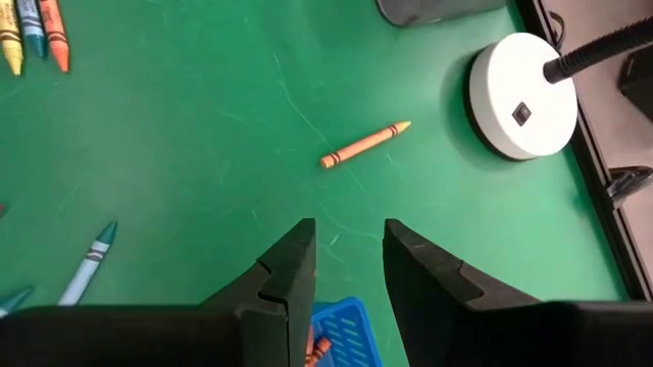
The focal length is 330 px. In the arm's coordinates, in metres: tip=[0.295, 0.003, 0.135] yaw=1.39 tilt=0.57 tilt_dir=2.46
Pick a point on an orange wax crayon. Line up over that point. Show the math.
Orange wax crayon: at (53, 23)
Where the gripper would land: (282, 229)
Offset right in the image ≈ -0.149 m
Offset up in the image ≈ 0.125 m
Image right, in the arm's axes = (cos(yaw), sin(yaw)) = (cos(1.39), sin(1.39)) = (0.180, 0.984)
Image up, in the arm's axes = (-sin(yaw), cos(yaw)) = (-0.984, 0.180)
Move = offset right × image right + offset up × image up = -0.149 × (0.180, 0.984) + 0.125 × (-0.984, 0.180) = (-0.150, -0.124) m
Target = tip + move = (0.295, 0.003) + (-0.150, -0.124) = (0.145, -0.121) m
Length of the move = √((-0.150)² + (-0.124)²) = 0.195 m
Lined up before moving (within 0.02 m)? 0.195 ≥ 0.02, so no
